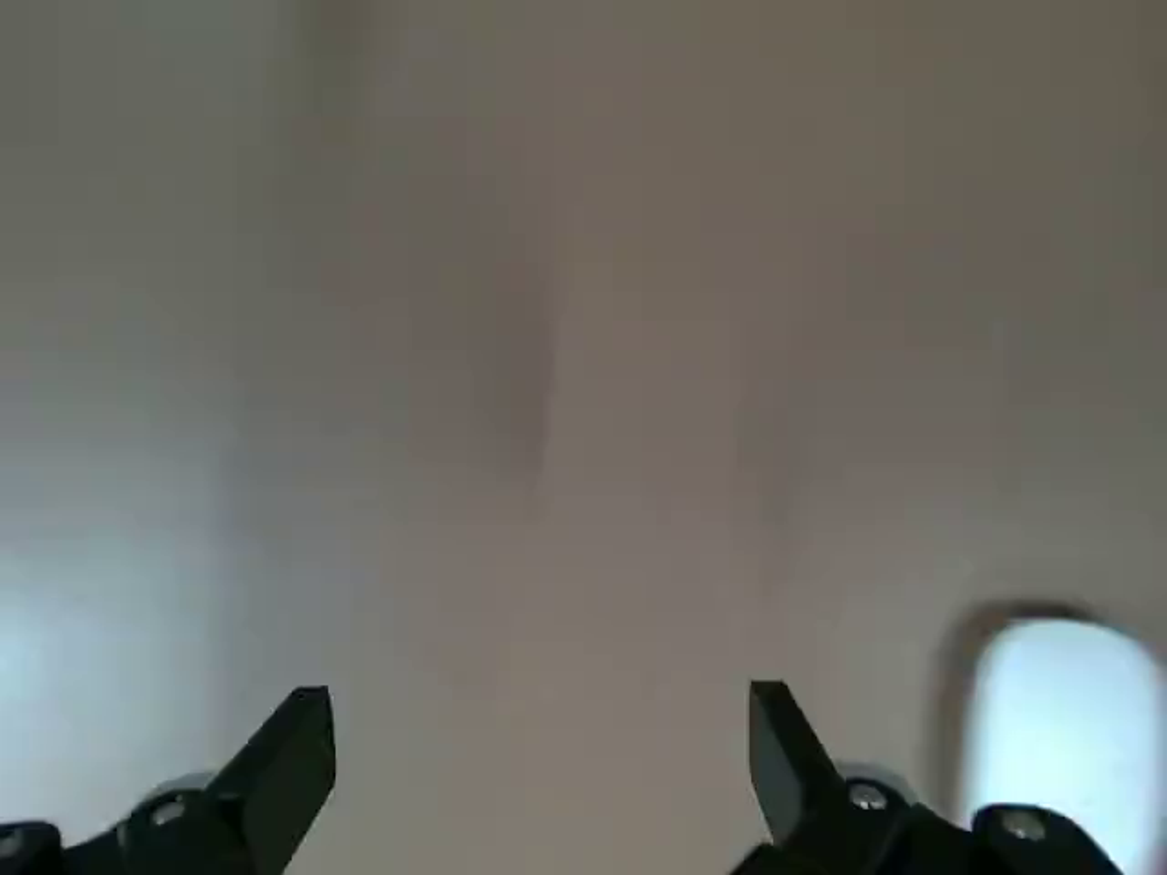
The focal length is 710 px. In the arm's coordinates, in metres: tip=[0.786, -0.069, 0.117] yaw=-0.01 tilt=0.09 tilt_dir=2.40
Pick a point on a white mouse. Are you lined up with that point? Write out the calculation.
White mouse: pixel (1063, 730)
Going straight down, the gripper lands at: (582, 570)
Offset right in the picture ≈ 0.169 m
Offset up in the picture ≈ -0.052 m
Picture right, in the arm's axes = (cos(yaw), sin(yaw)) = (cos(-0.01), sin(-0.01)) = (1.000, -0.010)
Picture up, in the arm's axes = (-sin(yaw), cos(yaw)) = (0.010, 1.000)
Move = offset right × picture right + offset up × picture up = 0.169 × (1.000, -0.010) + (-0.052) × (0.010, 1.000) = (0.168, -0.054) m
New position = tip + move = (0.786, -0.069) + (0.168, -0.054) = (0.954, -0.123) m
Distance to move = √(0.168² + (-0.054)²) = 0.176 m
Lined up (within 0.02 m)? 0.176 ≥ 0.02, so no
